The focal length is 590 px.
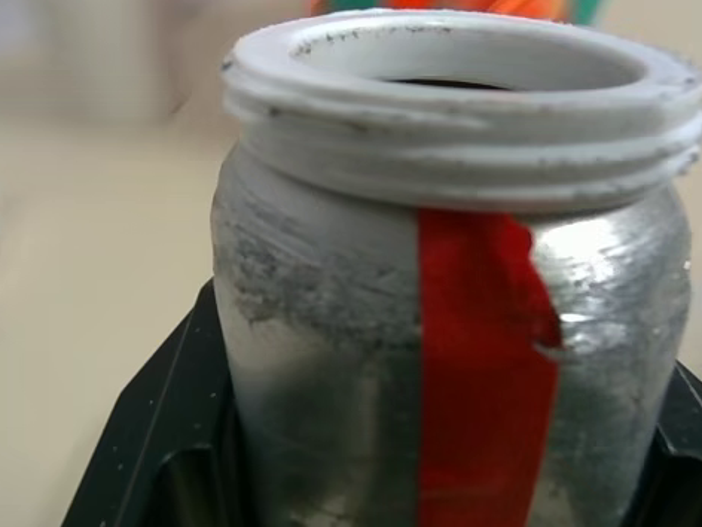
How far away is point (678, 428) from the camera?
2.46 inches

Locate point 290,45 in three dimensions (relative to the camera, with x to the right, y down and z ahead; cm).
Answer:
(-0.6, -2.3, 6.1)

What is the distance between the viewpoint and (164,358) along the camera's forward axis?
0.069m

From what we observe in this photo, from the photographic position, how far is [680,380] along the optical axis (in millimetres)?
70

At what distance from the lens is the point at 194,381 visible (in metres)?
0.065

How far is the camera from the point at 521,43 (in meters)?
0.066

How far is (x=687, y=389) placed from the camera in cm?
6.8

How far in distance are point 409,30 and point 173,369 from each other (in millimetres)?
47

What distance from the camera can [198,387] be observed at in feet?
0.210

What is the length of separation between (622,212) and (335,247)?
0.092 ft

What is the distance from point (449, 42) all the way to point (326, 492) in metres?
0.051

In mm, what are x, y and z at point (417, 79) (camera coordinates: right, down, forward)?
(8, -23, 71)

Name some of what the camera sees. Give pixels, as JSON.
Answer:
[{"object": "jar", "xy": [455, 320]}]

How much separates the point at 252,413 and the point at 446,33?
0.048 m

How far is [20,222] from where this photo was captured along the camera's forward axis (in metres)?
0.301
